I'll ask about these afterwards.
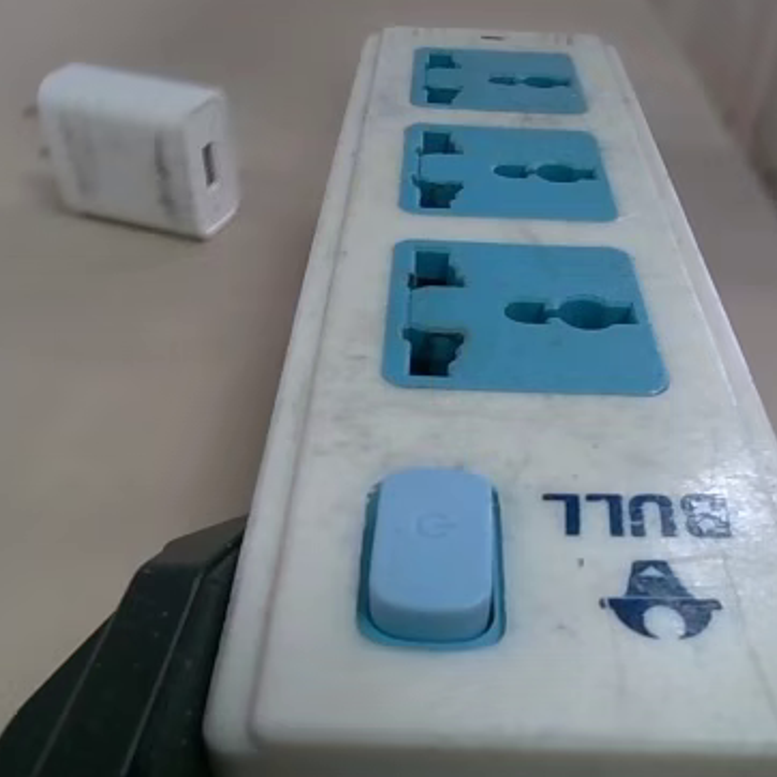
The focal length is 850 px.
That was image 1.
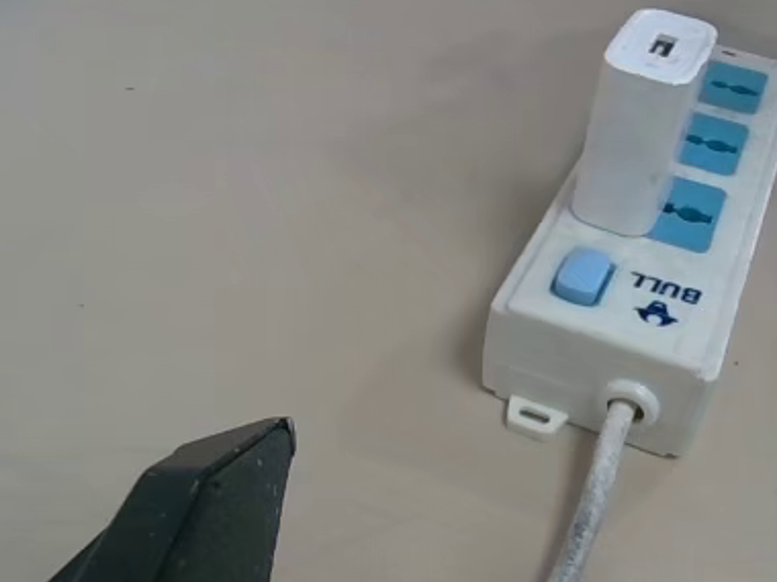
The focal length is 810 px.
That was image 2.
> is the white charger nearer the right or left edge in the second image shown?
Right
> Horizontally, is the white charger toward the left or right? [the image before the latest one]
Left
